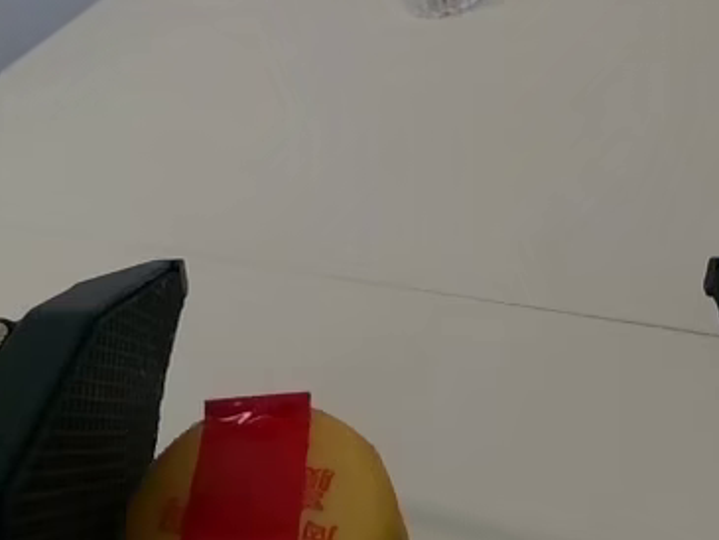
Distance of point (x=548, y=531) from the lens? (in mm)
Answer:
280
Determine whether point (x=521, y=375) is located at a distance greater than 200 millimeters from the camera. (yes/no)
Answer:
yes
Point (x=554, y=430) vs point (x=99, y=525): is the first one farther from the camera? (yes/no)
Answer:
yes
